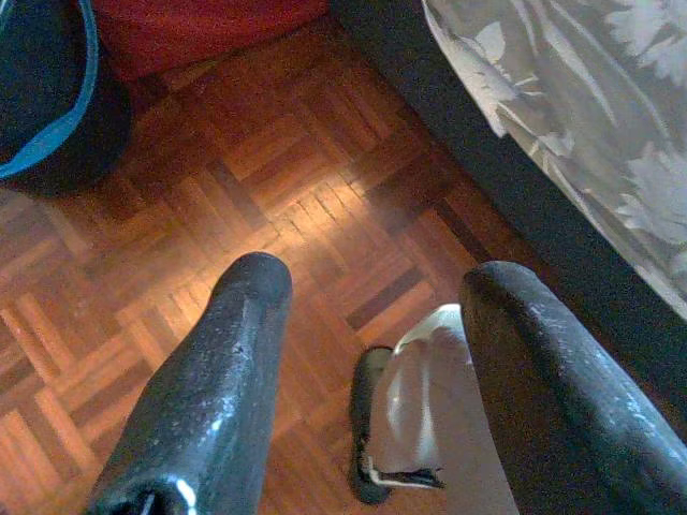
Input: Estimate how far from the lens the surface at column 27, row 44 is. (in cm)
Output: 39.5
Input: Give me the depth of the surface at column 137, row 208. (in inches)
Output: 24.8
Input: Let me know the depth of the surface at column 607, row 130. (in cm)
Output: 35.7
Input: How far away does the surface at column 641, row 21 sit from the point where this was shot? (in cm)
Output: 28.4
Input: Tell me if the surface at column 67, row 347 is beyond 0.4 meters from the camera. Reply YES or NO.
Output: YES
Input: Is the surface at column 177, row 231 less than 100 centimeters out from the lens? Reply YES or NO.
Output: YES
